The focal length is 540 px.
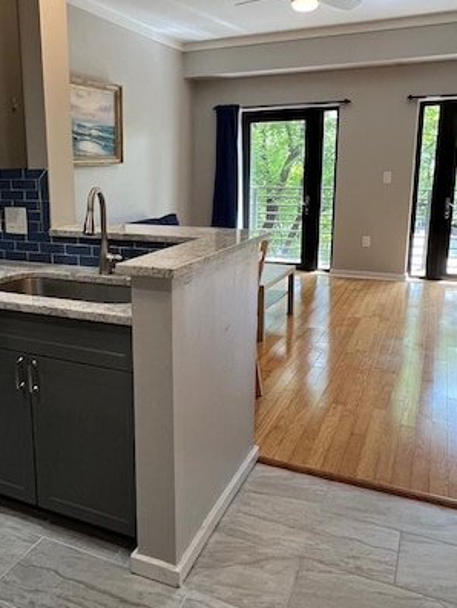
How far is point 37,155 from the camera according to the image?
7.79ft

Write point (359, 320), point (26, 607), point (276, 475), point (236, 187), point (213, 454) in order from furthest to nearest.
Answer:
point (236, 187), point (359, 320), point (276, 475), point (213, 454), point (26, 607)

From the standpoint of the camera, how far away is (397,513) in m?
2.27

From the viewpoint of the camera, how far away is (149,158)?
5.56 m

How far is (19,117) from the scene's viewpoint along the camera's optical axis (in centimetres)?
233

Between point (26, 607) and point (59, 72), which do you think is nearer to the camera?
point (26, 607)

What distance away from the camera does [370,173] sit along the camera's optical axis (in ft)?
20.2

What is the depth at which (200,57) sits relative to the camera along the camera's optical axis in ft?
19.6

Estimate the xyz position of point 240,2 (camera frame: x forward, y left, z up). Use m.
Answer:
(4.38, -0.08, 2.52)

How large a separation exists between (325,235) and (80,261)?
4.63 meters

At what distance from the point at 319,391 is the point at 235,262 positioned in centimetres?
155

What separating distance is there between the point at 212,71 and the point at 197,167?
1201 millimetres

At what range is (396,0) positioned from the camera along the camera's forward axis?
15.0ft

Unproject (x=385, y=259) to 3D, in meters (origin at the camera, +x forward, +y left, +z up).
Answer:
(6.33, -1.75, 0.53)

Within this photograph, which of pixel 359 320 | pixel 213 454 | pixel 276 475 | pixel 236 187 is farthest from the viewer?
pixel 236 187

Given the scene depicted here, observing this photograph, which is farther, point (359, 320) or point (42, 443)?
point (359, 320)

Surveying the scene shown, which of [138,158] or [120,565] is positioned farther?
[138,158]

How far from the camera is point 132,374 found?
171cm

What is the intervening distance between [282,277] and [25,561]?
319 cm

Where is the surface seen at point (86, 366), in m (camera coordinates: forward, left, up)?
(1.79, 0.49, -0.21)

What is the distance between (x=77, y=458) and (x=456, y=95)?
5478 mm

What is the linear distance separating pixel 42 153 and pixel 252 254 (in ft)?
3.53

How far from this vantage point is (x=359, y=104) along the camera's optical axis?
6.01 meters
